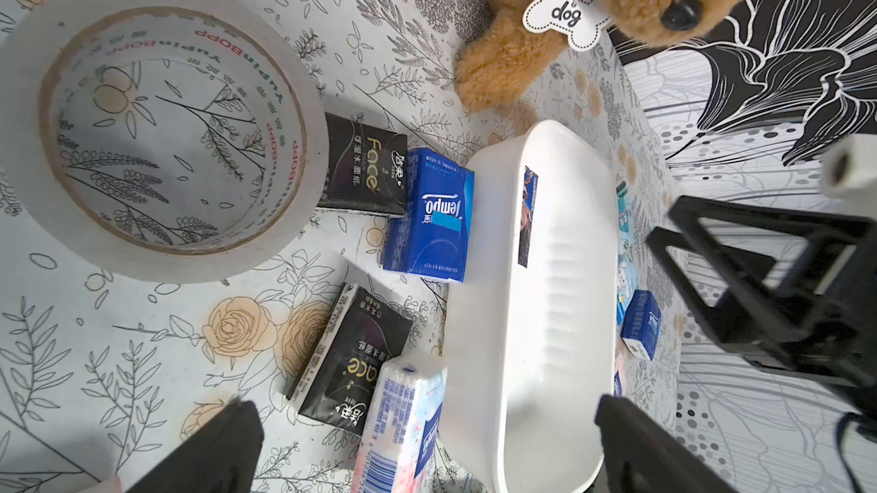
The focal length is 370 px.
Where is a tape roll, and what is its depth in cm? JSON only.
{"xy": [160, 136], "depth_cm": 15.8}
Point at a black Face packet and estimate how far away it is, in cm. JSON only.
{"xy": [366, 149], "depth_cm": 20.1}
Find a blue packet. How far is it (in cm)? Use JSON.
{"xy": [427, 237], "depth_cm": 22.3}
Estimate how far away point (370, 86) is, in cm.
23.5
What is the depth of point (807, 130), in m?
0.564
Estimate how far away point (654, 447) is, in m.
0.072
